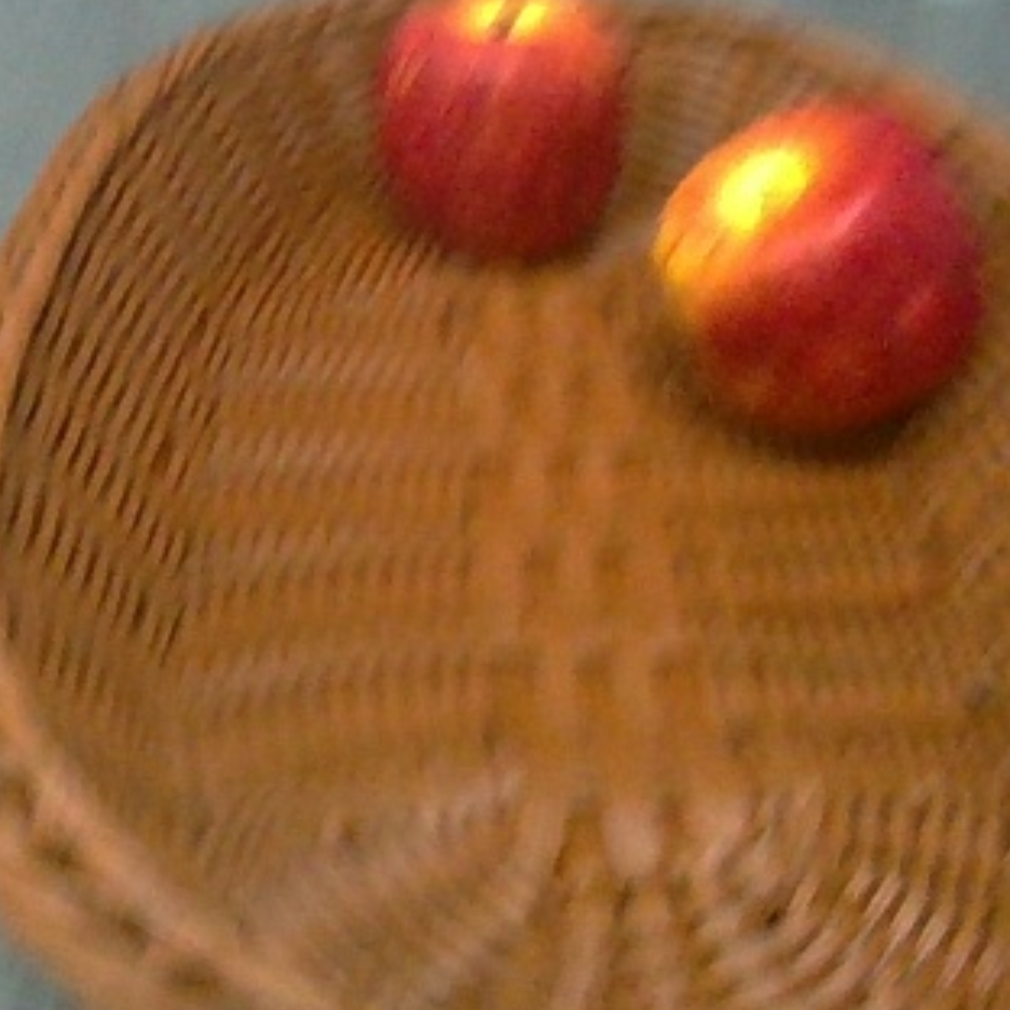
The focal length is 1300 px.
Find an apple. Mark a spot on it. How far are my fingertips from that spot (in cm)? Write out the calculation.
Where the fingertips would meet: at (464, 647), depth ≈ 10.2 cm
Apple: at (817, 244), depth ≈ 26.3 cm
Forward = object depth − fingertip depth = 26.3 − 10.2 = 16.1 cm
Right of the fingertips ≈ 8.6 cm
Down from the fingertips ≈ -4.8 cm
Straight-line distance = √(forward² + right² + down²) = √(16.1² + 8.6² + (-4.8)²) = 18.9 cm
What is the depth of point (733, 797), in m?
0.23
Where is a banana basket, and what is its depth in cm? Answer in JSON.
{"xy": [487, 742], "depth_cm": 23.0}
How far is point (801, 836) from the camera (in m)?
0.22
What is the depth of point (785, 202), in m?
0.27
